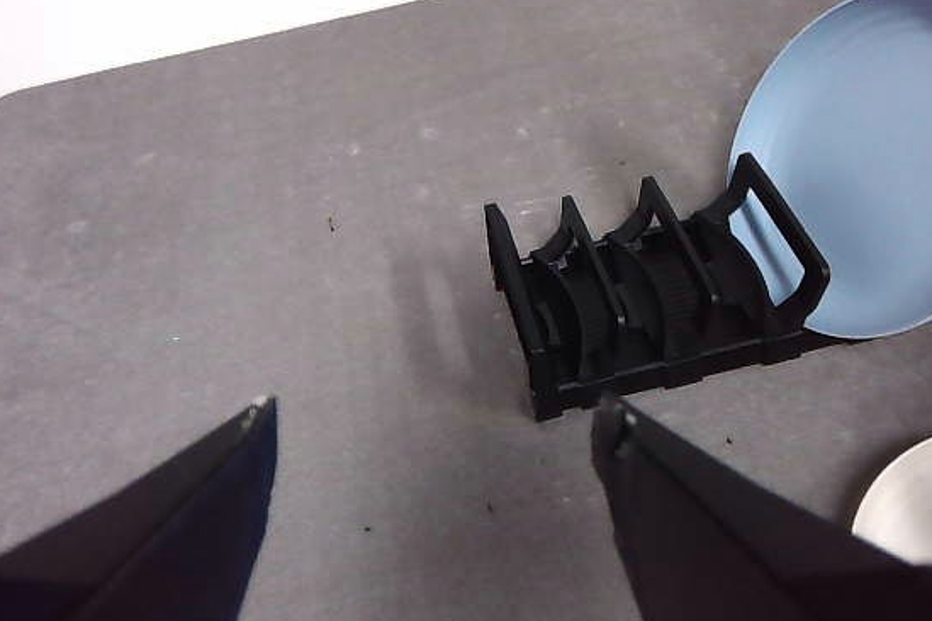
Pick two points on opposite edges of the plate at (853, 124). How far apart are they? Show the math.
Physical span: about 20.0 cm
Opposite edges: (848, 0), (848, 336)
Apparent span = 336 - 0 = 336 px
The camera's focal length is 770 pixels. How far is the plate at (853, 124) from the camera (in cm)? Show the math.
Distance = focal length * physical span / apparent span = 770 * 20.0 / 336 = 45.8 cm
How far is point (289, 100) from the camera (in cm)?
73.0
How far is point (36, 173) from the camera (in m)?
0.710
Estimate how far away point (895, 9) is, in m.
0.446
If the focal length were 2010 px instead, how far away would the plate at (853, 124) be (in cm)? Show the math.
Distance = focal length * physical span / apparent span = 2010 * 20.0 / 336 = 119.6 cm
